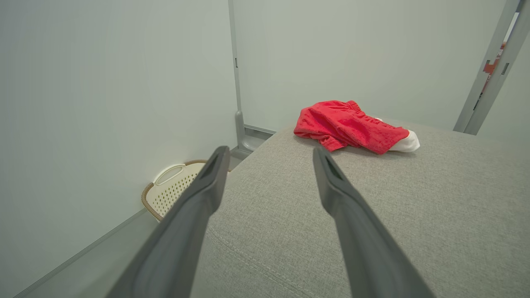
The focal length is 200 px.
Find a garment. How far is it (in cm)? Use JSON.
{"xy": [348, 126], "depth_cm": 35.7}
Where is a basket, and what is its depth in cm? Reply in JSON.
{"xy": [171, 188], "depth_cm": 64.5}
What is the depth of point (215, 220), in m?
0.277
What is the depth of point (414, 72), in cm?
68.7
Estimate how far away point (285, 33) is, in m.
0.828
